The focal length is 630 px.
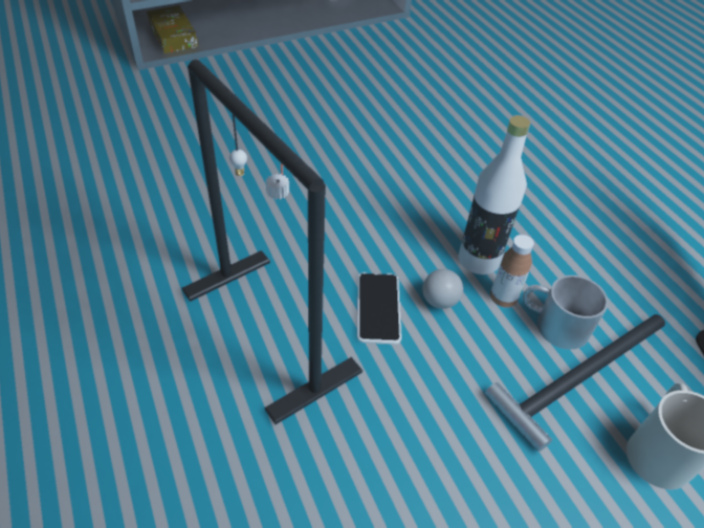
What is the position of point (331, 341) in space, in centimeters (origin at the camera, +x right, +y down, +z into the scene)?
(-3.4, 12.6, 102.5)

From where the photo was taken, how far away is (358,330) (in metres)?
1.032

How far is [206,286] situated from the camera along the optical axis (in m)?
1.073

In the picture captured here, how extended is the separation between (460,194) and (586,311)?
1.153ft

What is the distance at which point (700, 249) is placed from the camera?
3.956 ft

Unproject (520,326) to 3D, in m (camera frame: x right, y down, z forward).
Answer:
(0.280, 0.104, 1.065)

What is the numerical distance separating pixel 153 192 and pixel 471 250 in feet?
2.075

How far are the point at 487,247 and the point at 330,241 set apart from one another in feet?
0.938

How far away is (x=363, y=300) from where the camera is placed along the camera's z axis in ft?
3.527

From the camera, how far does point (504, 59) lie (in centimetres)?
163.5

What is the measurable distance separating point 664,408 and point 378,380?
40.1 cm

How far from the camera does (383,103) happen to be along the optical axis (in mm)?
1482

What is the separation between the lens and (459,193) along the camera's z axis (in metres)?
1.282

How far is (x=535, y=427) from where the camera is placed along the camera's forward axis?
2.993 ft

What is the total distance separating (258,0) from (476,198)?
1069 millimetres

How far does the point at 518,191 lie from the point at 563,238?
25.8cm

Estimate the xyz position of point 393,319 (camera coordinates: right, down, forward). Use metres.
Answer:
(0.069, 0.092, 1.051)

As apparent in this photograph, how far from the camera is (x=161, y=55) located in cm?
155.3
